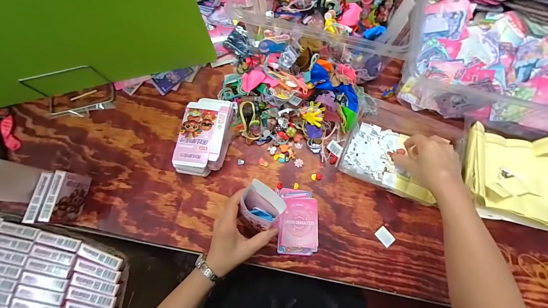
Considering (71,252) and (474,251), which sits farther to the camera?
(71,252)

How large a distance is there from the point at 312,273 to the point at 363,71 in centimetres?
41.8

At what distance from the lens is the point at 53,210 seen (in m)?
0.438

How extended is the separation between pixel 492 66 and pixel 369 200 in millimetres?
352

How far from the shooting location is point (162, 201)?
0.489 metres

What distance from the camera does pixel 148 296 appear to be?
52.4cm

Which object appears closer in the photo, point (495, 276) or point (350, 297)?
point (495, 276)

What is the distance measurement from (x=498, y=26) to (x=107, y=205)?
86.0 centimetres

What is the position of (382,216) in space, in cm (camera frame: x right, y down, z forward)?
(21.2, 12.2, 46.8)

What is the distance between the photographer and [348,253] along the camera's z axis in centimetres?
44.6

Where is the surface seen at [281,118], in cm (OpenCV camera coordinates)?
(1.7, -7.6, 50.7)

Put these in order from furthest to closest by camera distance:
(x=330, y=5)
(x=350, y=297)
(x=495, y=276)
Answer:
1. (x=330, y=5)
2. (x=350, y=297)
3. (x=495, y=276)

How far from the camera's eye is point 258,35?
1.797 feet

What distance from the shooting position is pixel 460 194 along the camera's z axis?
0.352 m

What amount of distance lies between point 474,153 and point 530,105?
0.144m

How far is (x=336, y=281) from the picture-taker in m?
0.436

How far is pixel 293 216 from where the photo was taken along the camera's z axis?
1.488 feet

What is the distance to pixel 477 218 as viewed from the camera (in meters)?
0.339

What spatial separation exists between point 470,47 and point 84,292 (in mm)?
876

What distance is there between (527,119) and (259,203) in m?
0.527

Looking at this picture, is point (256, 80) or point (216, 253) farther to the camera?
point (256, 80)

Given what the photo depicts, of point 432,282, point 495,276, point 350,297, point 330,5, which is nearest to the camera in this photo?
point 495,276

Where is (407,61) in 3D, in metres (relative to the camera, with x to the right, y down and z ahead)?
(0.228, -0.158, 0.408)
